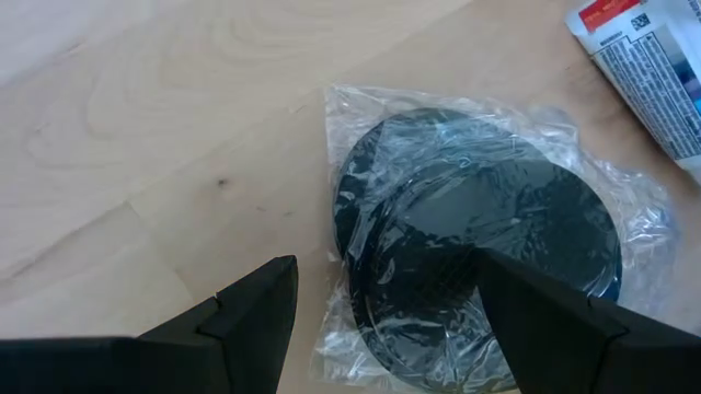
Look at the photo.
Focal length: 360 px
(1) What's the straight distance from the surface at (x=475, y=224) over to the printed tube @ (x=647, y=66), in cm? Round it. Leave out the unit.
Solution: 10
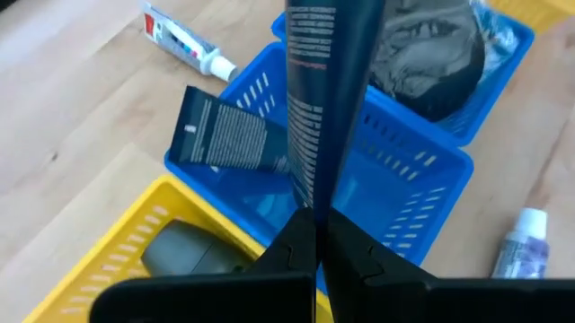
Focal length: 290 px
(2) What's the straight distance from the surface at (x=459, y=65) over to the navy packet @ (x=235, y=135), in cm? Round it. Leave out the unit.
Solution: 15
